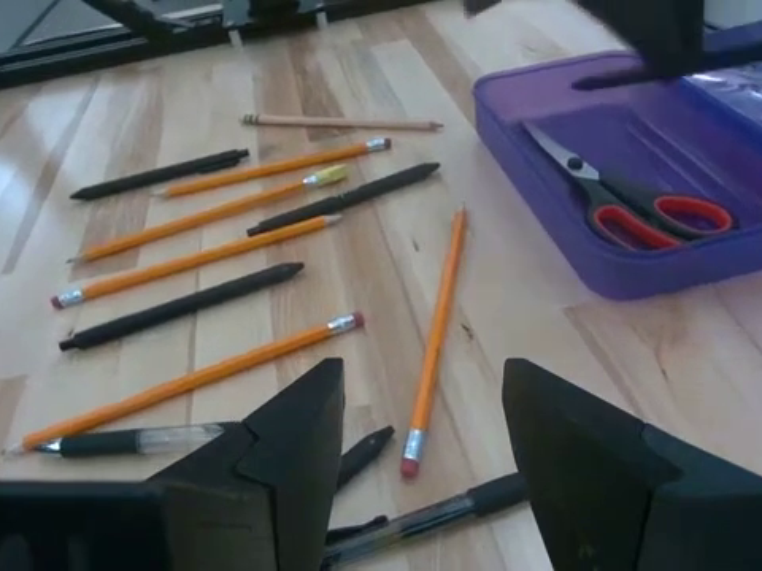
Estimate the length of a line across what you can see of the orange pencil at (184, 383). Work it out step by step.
True size ≈ 18.7 cm
Edges: (5, 452), (363, 316)
Apparent size = √((363 - 5)² + (452 - 316)²) = 383 px
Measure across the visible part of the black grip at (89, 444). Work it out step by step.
True size ≈ 3.7 cm
Edges: (60, 446), (136, 441)
Apparent size = √((136 - 60)² + (446 - 441)²) = 76 px
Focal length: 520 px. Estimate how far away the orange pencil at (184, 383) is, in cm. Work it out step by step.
Distance = focal length · true size / apparent size = 520 · 18.7 / 383 = 25.4 cm
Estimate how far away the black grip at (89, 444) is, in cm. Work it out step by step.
Distance = focal length · true size / apparent size = 520 · 3.7 / 76 = 25.3 cm
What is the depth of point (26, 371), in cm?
28.3
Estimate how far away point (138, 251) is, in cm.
34.9
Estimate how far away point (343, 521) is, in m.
0.207
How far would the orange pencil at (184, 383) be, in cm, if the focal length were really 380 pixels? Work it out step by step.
Distance = focal length · true size / apparent size = 380 · 18.7 / 383 = 18.6 cm
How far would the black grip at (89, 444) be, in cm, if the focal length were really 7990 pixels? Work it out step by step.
Distance = focal length · true size / apparent size = 7990 · 3.7 / 76 = 389.0 cm
